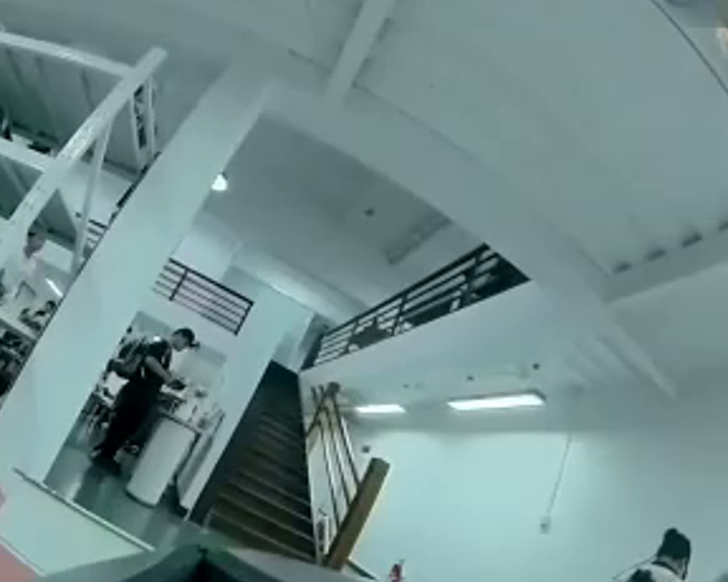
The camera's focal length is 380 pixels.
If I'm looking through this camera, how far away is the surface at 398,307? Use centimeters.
583.4 centimeters

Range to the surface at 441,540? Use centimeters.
403.1 centimeters

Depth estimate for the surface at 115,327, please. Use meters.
1.191 meters

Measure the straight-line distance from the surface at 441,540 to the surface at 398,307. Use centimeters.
312.5 centimeters

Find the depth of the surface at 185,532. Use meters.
2.384 meters

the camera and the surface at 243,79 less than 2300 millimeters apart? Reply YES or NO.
YES

